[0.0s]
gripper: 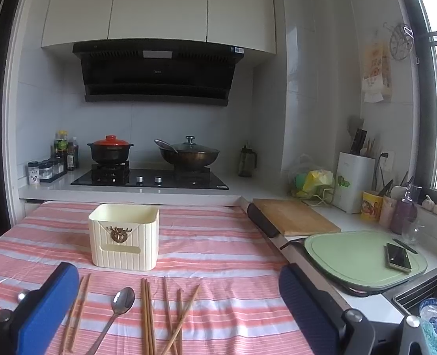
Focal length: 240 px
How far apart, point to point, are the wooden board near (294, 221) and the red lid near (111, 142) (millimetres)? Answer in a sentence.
The straight-line distance between the wooden board near (294, 221) and the red lid near (111, 142) is 933 millimeters.
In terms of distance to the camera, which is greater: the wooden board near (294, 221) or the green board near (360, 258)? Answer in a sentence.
Of the wooden board near (294, 221) and the green board near (360, 258), the one farther from the camera is the wooden board.
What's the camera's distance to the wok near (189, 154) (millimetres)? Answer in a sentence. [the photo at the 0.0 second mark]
The estimated depth of the wok near (189, 154) from the camera is 1136 millimeters.
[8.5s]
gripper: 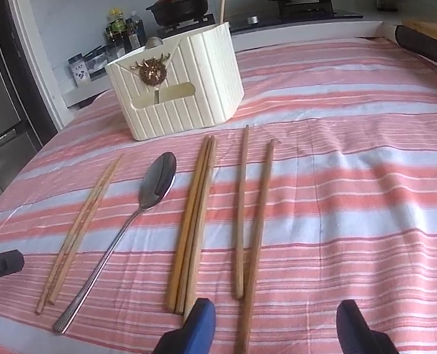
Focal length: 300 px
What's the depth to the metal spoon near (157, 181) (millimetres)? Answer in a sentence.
The picture puts the metal spoon near (157, 181) at a depth of 278 millimeters.
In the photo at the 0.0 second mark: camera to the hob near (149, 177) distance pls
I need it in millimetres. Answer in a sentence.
From the look of it, the hob near (149, 177) is 1199 millimeters from the camera.
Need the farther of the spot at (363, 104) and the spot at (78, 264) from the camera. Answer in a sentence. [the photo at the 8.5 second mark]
Comparing how far the spot at (363, 104) and the spot at (78, 264) are from the camera, the farther is the spot at (363, 104).
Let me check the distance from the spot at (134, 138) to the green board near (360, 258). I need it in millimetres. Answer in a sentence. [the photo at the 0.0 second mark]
The straight-line distance between the spot at (134, 138) and the green board near (360, 258) is 1352 millimeters.
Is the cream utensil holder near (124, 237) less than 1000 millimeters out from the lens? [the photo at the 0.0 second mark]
Yes.
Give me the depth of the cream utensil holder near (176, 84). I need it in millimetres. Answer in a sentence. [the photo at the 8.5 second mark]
The cream utensil holder near (176, 84) has a depth from the camera of 357 millimeters.
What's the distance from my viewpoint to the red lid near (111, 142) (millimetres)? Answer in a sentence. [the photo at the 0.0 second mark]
The distance between the lens and the red lid near (111, 142) is 1129 millimeters.
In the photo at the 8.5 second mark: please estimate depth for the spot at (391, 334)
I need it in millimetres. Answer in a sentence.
The depth of the spot at (391, 334) is 112 millimeters.
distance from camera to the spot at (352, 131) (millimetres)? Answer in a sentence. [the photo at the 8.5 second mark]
The spot at (352, 131) sits 281 millimeters from the camera.
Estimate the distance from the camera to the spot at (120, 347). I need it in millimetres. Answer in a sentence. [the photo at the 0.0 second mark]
The distance from the camera to the spot at (120, 347) is 286 millimeters.
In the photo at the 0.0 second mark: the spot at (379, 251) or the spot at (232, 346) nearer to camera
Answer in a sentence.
Between the spot at (379, 251) and the spot at (232, 346), the one more in the foreground is the spot at (232, 346).
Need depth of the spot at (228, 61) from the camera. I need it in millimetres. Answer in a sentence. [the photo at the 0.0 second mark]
Along the camera's viewing axis, the spot at (228, 61) is 1219 millimeters out.
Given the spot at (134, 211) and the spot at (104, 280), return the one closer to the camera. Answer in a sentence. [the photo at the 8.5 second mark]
Comparing the spot at (134, 211) and the spot at (104, 280), the smaller distance from the camera belongs to the spot at (104, 280).
